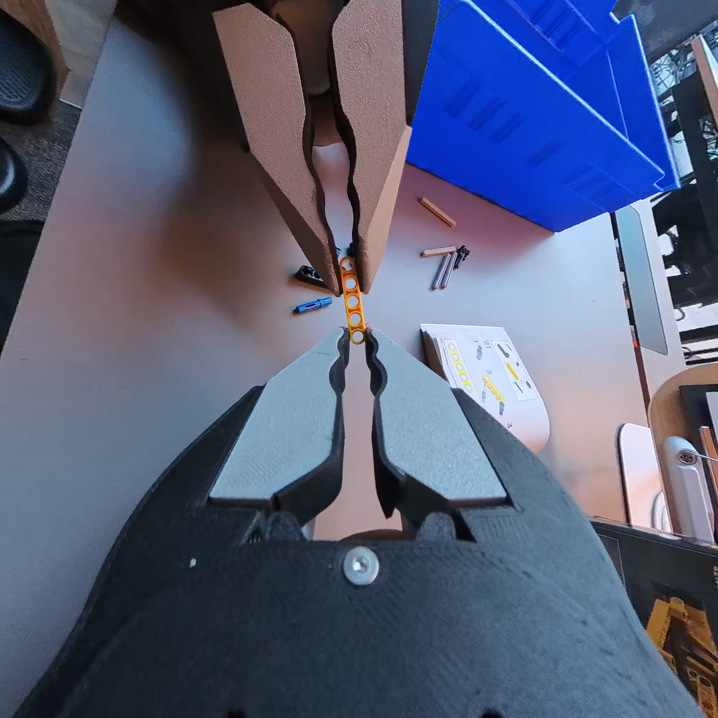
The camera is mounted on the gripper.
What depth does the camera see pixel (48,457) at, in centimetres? roughly 12.2 centimetres
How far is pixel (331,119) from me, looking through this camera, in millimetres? roughly 154 millimetres
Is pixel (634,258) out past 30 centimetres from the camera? yes
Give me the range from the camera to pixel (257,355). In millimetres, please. roughly 170 millimetres
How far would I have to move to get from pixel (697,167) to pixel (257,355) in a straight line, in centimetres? roughly 221.9 centimetres
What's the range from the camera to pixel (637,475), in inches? roughly 13.2 inches
